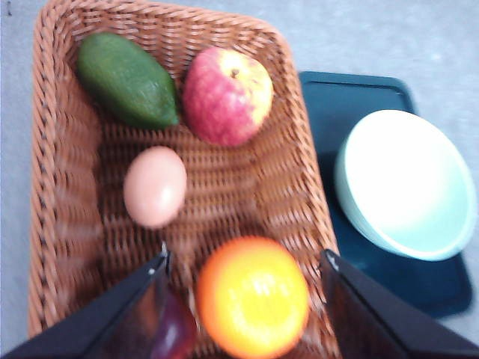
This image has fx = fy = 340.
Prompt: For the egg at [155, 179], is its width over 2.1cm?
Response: yes

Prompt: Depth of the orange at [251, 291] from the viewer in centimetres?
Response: 22.0cm

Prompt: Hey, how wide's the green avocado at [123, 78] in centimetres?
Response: 5.1cm

